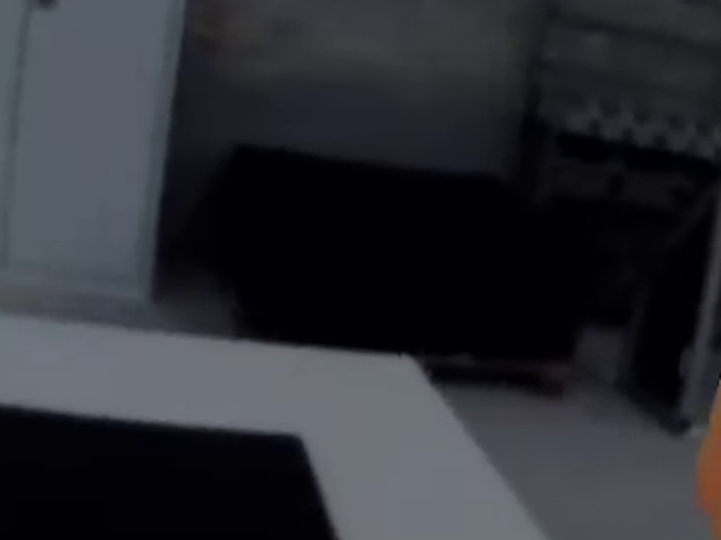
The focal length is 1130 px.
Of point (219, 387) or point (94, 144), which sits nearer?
point (219, 387)

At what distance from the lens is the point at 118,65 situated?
350.0 cm

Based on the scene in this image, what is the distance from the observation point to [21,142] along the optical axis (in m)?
3.51

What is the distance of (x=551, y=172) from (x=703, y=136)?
67.5 cm

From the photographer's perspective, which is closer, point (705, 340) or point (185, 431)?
point (185, 431)

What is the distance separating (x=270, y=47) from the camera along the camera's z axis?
414.1 cm

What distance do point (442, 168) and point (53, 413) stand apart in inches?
141.79

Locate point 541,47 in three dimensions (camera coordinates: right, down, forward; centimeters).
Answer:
(72.7, -87.7, 433.2)

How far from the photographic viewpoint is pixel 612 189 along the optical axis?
422.6 cm

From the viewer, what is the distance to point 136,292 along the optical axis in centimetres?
372.7

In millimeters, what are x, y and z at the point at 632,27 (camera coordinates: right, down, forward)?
(1129, -984, 4381)

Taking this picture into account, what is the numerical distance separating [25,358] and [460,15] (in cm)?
342.2

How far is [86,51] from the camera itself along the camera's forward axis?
11.372ft

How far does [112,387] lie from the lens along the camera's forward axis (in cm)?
104.3

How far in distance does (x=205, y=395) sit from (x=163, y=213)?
325.5cm

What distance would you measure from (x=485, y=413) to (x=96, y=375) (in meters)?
2.42

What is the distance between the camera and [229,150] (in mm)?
4199

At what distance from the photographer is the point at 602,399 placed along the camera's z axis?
3.67m

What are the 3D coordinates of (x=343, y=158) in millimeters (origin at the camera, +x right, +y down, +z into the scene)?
(-64, -419, 4229)

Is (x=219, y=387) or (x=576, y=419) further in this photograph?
(x=576, y=419)

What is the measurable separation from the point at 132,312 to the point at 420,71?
1.47 meters
